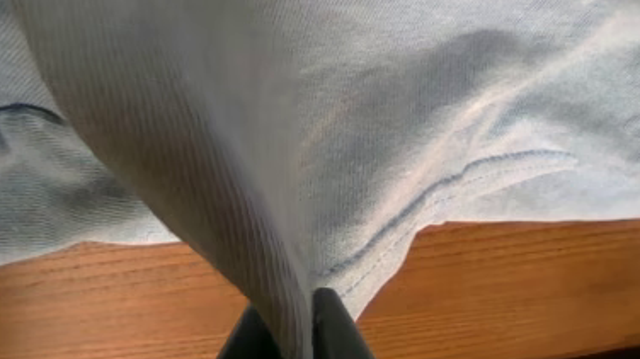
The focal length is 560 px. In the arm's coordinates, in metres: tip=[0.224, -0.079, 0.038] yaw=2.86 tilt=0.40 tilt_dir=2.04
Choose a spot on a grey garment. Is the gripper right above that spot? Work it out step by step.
Grey garment: at (300, 72)
Going straight down, the gripper lands at: (239, 123)
Offset right in the picture ≈ 0.013 m
Offset up in the picture ≈ 0.015 m
Picture right, in the arm's axes = (cos(yaw), sin(yaw)) = (cos(2.86), sin(2.86)) = (-0.961, 0.278)
Picture up, in the arm's axes = (-sin(yaw), cos(yaw)) = (-0.278, -0.961)
Move = offset right · picture right + offset up · picture up = 0.013 · (-0.961, 0.278) + 0.015 · (-0.278, -0.961) = (-0.017, -0.011) m
Goal = tip + move = (0.224, -0.079) + (-0.017, -0.011) = (0.207, -0.090) m
Length of the move = √((-0.017)² + (-0.011)²) = 0.02025 m
Lined up (within 0.02 m)? 0.02025 ≥ 0.02, so no
